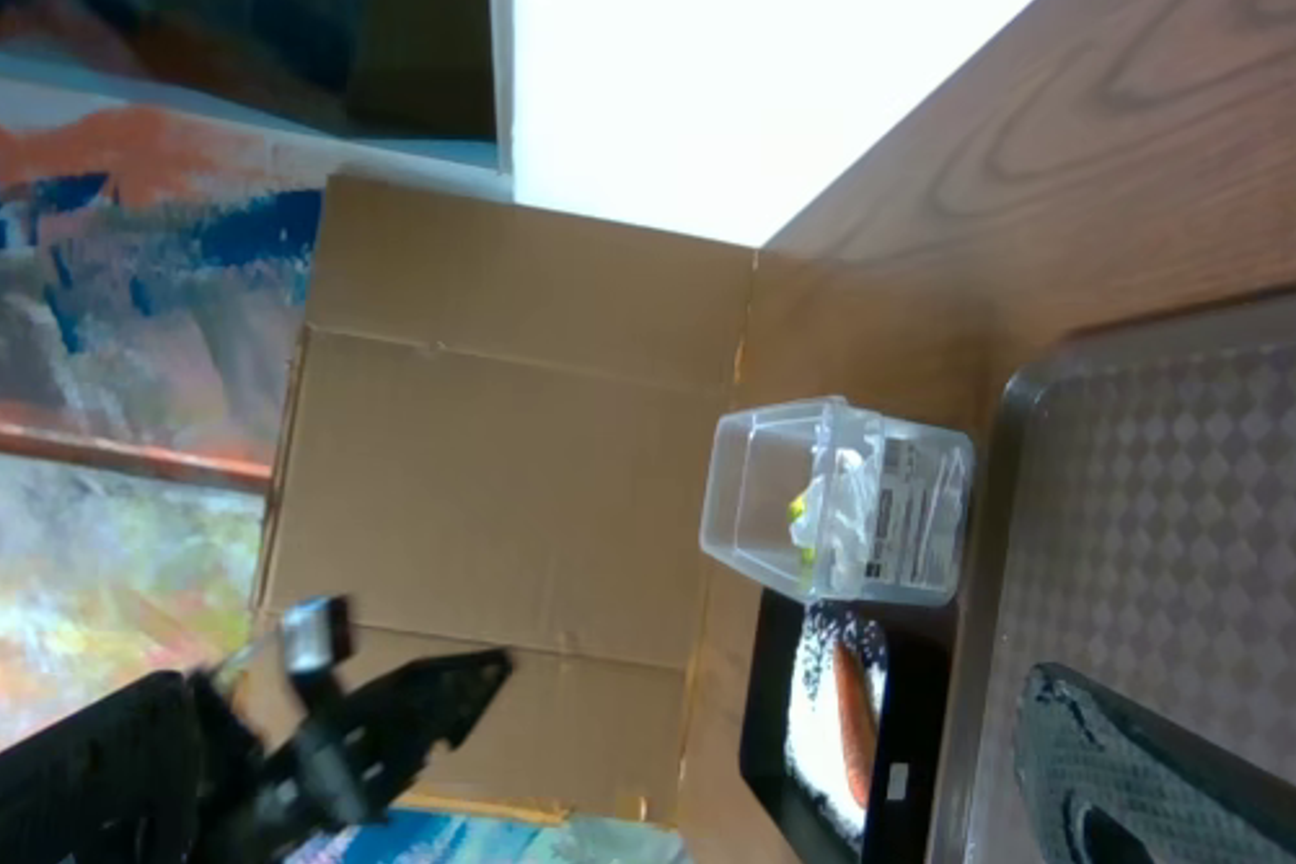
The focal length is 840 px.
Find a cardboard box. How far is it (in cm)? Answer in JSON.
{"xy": [518, 381], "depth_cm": 115.7}
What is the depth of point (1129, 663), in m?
0.373
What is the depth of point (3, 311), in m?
1.110
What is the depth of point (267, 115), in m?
1.156
